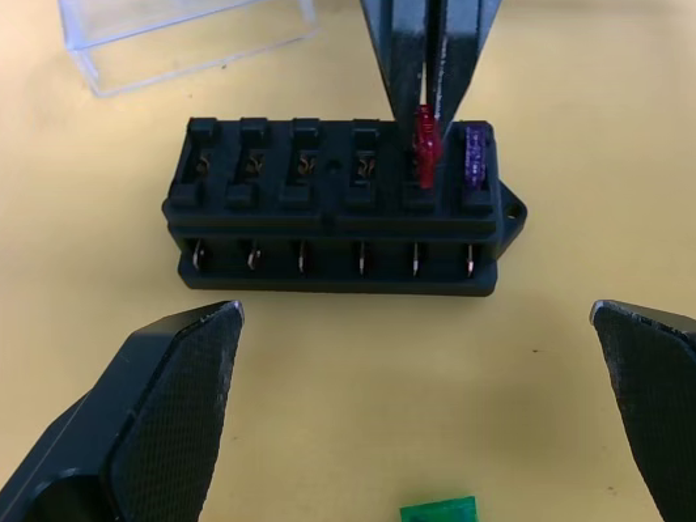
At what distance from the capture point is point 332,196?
0.434ft

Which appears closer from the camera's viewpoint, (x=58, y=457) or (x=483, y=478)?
(x=58, y=457)

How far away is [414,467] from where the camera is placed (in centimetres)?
12.2

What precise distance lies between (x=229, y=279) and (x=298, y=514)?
63 millimetres

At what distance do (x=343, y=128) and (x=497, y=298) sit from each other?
6.3 centimetres

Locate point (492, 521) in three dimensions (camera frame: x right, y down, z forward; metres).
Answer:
(0.033, 0.059, 0.113)

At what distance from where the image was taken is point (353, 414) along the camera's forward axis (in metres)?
0.130

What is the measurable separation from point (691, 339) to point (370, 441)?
7.7 cm

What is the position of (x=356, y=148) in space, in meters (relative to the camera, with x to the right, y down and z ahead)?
(0.002, -0.030, 0.138)

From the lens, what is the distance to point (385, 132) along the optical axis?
13.9 cm

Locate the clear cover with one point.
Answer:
(189, 20)

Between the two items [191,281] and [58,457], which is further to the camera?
[191,281]

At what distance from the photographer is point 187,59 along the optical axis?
19.4 cm

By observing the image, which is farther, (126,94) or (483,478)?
(126,94)

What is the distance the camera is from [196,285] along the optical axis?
148 mm

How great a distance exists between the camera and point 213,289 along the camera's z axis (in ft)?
0.488

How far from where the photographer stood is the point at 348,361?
13.7 centimetres

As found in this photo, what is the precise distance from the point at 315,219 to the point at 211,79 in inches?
3.56
